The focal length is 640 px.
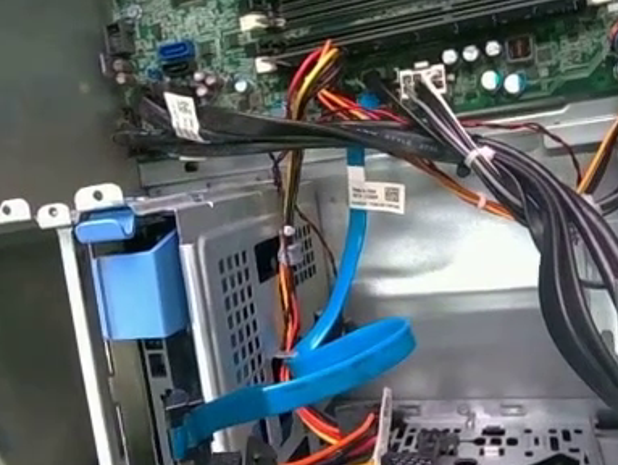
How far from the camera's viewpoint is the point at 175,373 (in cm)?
19.7

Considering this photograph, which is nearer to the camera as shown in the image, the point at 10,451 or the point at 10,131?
the point at 10,451

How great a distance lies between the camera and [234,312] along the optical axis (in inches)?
8.76

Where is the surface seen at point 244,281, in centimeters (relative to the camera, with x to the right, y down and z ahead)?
(-2.4, 1.8, 23.3)

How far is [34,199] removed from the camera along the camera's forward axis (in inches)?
10.13

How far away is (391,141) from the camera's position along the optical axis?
244 millimetres

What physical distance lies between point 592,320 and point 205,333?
11.7 cm

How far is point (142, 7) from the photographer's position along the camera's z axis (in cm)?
33.0

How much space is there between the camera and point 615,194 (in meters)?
0.244

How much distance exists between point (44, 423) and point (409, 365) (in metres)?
0.177

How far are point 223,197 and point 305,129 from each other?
4.1cm

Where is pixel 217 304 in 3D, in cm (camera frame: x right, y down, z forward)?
(-3.0, 2.4, 21.0)

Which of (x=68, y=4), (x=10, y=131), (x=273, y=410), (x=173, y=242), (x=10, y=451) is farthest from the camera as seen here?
(x=68, y=4)

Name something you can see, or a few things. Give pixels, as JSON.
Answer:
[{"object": "blue flat cable", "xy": [310, 386]}]

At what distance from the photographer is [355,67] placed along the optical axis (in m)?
0.295

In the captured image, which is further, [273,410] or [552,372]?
[552,372]

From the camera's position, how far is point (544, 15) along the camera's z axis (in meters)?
0.271

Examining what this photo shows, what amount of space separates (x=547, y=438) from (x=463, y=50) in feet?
0.583
